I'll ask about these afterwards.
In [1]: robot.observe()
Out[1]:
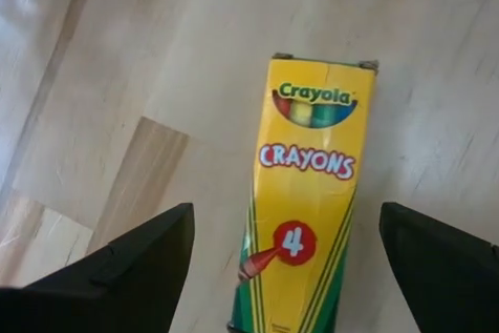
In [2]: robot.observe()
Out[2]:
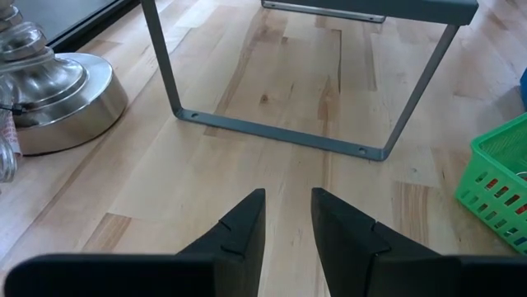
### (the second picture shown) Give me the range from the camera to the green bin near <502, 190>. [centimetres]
17.5

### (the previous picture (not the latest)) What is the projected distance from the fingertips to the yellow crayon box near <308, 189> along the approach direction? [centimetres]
0.6

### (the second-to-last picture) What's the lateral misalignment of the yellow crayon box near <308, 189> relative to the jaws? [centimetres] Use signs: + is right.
0.6

